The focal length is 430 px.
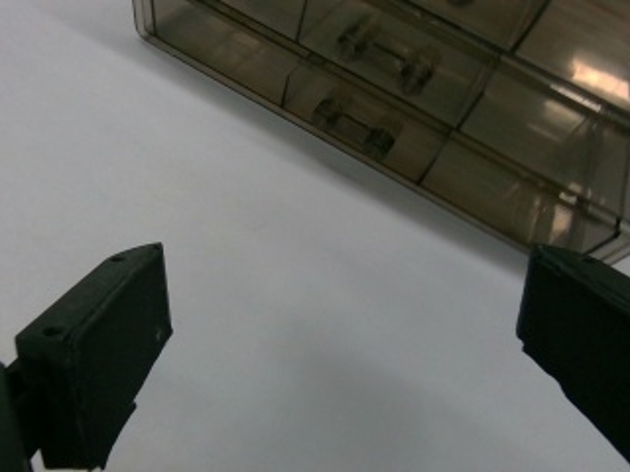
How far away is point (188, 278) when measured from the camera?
0.149m

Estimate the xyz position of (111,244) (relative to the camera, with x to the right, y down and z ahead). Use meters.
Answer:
(-0.072, 0.003, 0.149)

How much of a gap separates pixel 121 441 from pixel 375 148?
0.142m

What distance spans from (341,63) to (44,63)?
13.1cm

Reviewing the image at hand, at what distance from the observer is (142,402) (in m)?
0.126

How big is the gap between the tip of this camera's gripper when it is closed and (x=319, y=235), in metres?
0.059

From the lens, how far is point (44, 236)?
0.145m

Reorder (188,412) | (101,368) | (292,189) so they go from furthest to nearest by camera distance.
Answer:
(292,189)
(188,412)
(101,368)

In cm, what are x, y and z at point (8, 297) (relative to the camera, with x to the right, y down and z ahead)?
(-9.8, 2.0, 13.2)

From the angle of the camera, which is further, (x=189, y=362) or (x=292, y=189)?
(x=292, y=189)

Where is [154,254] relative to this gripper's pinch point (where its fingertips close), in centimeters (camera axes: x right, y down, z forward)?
(-3.9, -0.5, -2.5)

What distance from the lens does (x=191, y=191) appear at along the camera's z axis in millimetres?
167

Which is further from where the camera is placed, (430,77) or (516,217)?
(516,217)

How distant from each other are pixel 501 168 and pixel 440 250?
40 mm

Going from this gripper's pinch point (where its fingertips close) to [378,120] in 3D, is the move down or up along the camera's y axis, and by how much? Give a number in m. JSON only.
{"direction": "up", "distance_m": 0.055}

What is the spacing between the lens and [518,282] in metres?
0.181

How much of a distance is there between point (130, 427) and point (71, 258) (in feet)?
0.198

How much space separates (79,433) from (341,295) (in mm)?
107

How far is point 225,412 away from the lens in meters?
0.130

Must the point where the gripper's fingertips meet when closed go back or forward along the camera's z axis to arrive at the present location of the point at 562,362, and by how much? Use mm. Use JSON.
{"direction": "back", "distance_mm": 27}

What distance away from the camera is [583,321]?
7.9 centimetres

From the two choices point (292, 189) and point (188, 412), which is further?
point (292, 189)

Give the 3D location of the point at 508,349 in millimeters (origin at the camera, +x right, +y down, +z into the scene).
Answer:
(74, 43, 164)

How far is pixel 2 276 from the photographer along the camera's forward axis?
0.135m

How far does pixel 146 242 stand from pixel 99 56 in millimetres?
102

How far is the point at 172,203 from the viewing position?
0.534 feet

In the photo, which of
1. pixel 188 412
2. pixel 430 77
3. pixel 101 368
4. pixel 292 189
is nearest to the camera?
pixel 101 368
